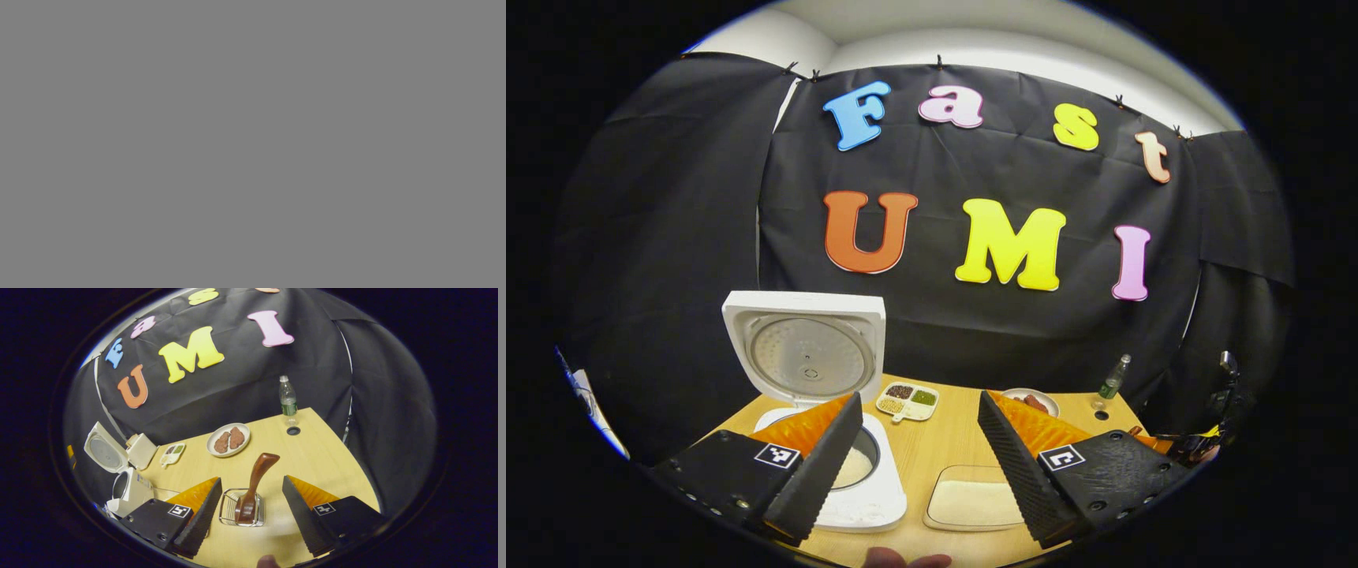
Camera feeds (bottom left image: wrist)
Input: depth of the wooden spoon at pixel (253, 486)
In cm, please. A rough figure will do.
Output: Approximately 17 cm.
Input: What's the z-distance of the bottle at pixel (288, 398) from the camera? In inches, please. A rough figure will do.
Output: About 16 in.
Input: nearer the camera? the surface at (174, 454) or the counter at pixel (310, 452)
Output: The counter at pixel (310, 452) is closest.
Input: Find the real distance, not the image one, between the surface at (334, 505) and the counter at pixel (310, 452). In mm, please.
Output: About 312 mm, straight-line.
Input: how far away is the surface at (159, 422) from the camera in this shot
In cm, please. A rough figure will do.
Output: About 68 cm.
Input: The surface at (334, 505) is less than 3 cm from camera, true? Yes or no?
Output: No.
